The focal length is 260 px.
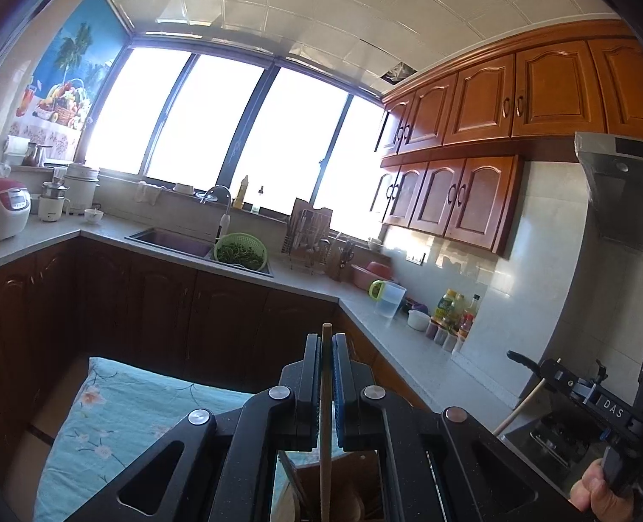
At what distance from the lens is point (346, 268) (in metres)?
1.754

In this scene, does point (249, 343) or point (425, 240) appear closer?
point (249, 343)

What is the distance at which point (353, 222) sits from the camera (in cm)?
204.5

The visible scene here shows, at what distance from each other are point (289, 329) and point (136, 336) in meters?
0.836

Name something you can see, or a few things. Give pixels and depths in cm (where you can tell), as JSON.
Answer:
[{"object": "range hood", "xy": [628, 196]}, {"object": "light-blue floral cloth", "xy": [123, 414], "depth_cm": 28.6}, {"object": "thin wooden utensil handle", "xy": [326, 430], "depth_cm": 10.3}, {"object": "wooden utensil holder", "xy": [344, 506]}, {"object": "sink", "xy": [174, 239], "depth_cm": 141.9}]

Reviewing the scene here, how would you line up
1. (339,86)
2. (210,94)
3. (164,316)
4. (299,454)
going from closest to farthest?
1. (299,454)
2. (164,316)
3. (210,94)
4. (339,86)

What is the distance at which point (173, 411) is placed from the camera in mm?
354

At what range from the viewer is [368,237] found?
202.9cm

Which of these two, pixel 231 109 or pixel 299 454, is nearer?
pixel 299 454

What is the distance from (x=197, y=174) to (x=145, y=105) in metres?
0.771

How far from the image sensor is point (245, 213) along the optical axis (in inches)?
64.22

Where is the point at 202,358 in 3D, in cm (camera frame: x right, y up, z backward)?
(-62.9, -50.4, -120.6)

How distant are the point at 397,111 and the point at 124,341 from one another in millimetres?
2238

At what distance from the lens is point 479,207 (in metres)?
0.946

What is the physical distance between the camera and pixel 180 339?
1.147m

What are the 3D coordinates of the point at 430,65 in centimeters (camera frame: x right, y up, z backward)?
(64.6, 120.3, -115.3)

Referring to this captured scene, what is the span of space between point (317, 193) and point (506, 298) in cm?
148.5

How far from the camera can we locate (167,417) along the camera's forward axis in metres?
0.333
